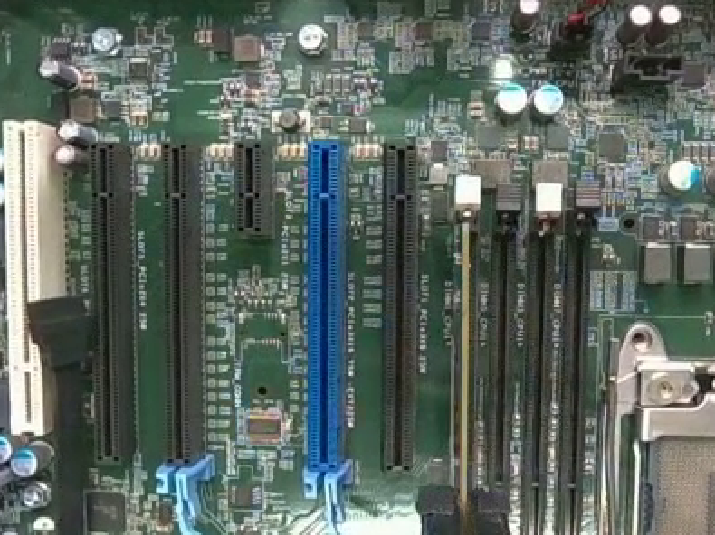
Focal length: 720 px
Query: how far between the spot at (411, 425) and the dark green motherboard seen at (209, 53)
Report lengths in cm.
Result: The distance is about 12.0 centimetres.
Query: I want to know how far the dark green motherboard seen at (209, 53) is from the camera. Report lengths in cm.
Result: It's 20.7 centimetres away.
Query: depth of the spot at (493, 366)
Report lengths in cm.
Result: The spot at (493, 366) sits about 19.6 centimetres away.
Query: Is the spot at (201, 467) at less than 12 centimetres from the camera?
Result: no
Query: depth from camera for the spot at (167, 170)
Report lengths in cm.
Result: It's roughly 20.0 centimetres from the lens.
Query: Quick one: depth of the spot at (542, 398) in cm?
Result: I'd say 19.4 centimetres.
